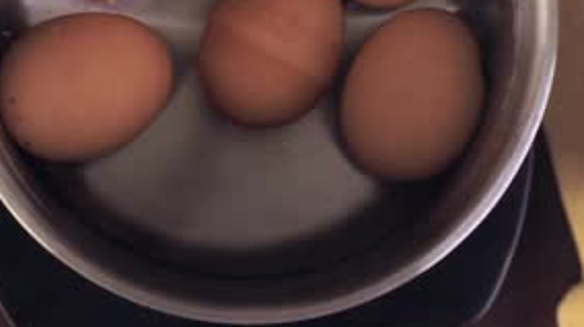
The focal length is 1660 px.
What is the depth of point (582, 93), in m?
0.553
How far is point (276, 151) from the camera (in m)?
0.568
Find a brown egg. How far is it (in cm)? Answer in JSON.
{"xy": [83, 85], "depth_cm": 51.8}
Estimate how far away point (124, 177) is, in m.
0.565
